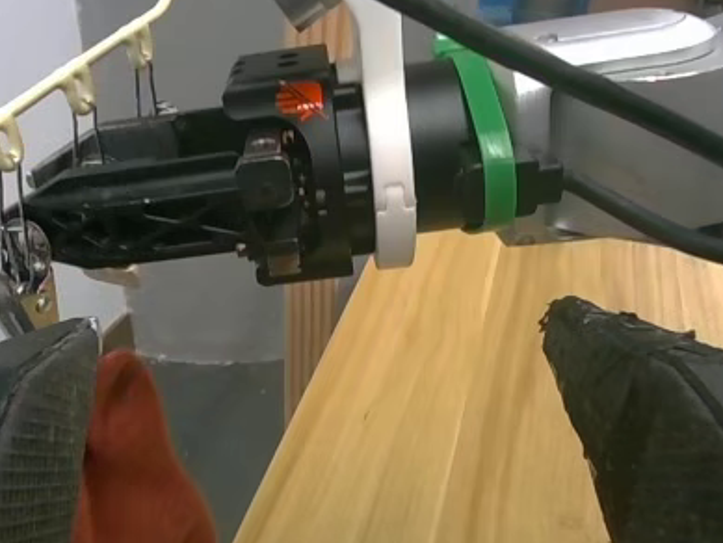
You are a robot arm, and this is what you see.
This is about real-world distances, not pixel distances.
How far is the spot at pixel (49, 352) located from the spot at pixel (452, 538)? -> 300 mm
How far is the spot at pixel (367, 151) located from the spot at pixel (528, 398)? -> 283 mm
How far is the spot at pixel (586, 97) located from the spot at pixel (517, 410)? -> 296 mm
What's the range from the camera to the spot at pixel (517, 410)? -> 423 mm
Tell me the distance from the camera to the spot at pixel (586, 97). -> 152 mm
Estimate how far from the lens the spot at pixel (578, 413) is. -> 101 mm
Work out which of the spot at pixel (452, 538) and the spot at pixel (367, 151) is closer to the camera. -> the spot at pixel (367, 151)
